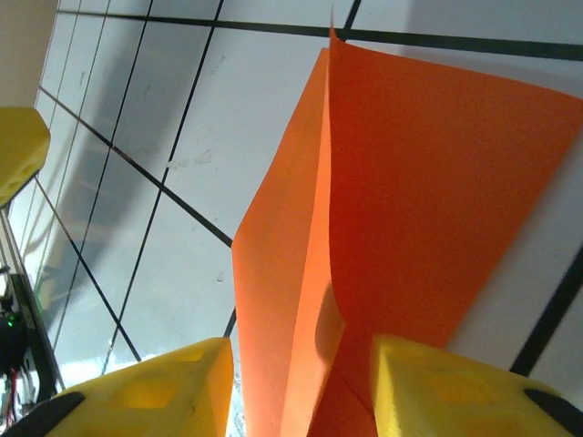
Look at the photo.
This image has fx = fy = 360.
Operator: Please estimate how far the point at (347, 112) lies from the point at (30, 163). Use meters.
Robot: The distance is about 0.164 m.
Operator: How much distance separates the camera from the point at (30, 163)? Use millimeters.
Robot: 183 mm from the camera.
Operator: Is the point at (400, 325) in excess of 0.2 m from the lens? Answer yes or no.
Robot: No.
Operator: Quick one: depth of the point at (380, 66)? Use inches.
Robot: Roughly 4.8 in from the viewpoint.
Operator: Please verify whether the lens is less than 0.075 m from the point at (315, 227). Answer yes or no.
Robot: No.
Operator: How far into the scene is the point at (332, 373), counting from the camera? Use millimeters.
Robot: Looks like 117 mm.
